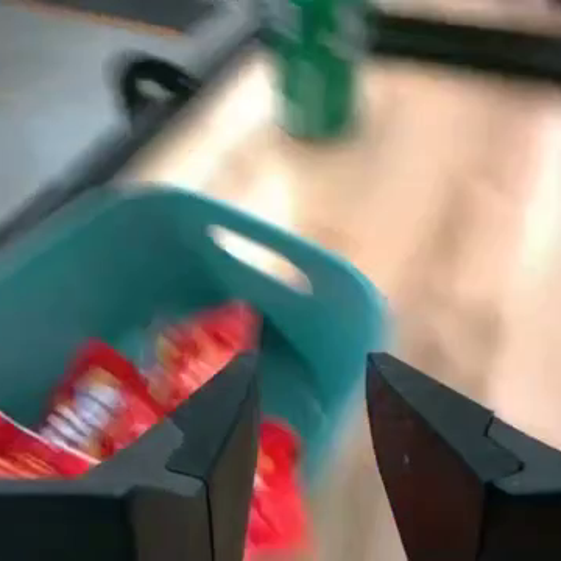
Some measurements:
measured fingertip distance to the green can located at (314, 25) (millimetres): 274
the teal bin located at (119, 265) distance along gripper axis (millimetres): 132
the teal bin side relative to gripper (left/right): left
